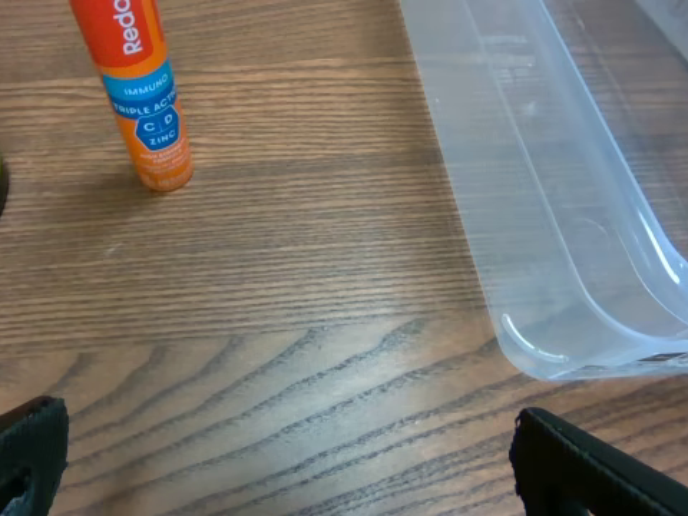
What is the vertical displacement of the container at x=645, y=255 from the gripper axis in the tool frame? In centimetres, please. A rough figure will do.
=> up 2 centimeters
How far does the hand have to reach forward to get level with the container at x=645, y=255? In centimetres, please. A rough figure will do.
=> 4 centimeters
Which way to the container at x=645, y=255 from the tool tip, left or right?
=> right
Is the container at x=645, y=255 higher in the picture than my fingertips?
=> yes
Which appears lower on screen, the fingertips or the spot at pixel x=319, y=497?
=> the spot at pixel x=319, y=497
